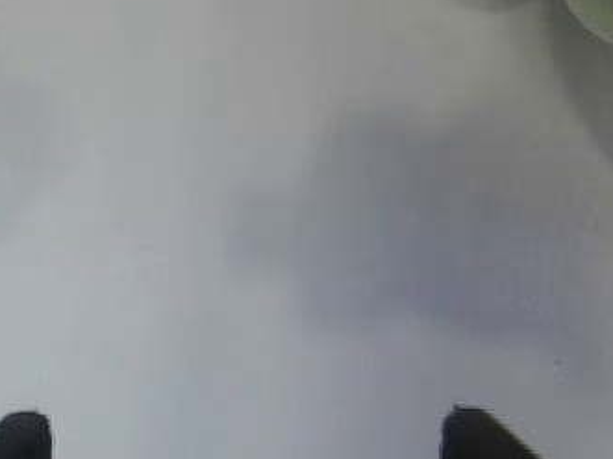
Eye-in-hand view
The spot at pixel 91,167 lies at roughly 10.0 inches from the camera.
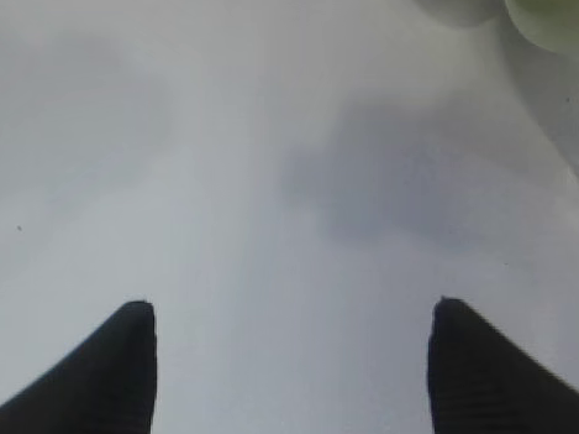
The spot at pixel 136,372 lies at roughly 4.2 inches from the camera.
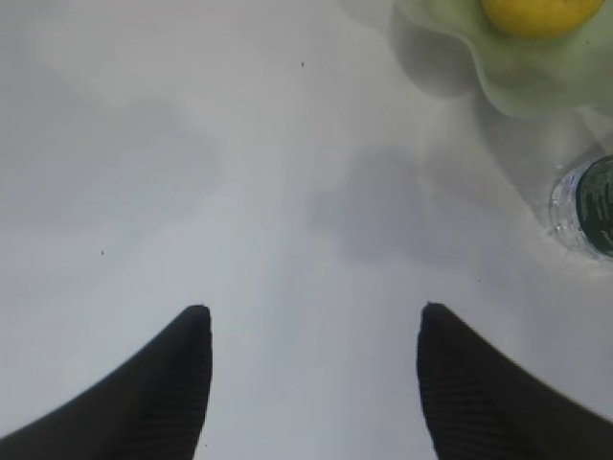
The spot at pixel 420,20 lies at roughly 10.2 inches from the camera.
